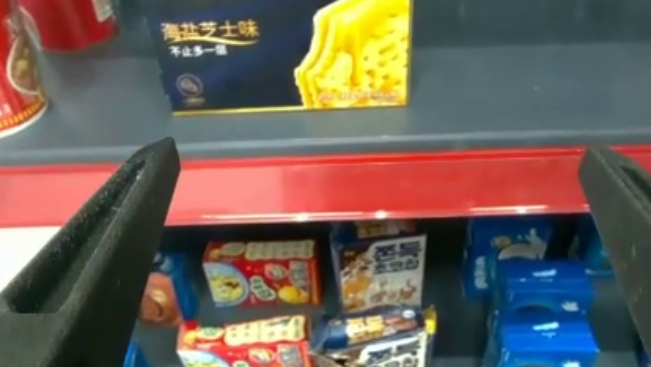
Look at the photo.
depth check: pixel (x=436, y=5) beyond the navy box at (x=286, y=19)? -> Yep
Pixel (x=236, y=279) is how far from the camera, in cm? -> About 72.1cm
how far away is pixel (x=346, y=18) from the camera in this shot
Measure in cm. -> About 31.6cm
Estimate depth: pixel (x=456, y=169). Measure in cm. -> About 31.6cm
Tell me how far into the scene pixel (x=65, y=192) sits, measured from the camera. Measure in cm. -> About 35.6cm
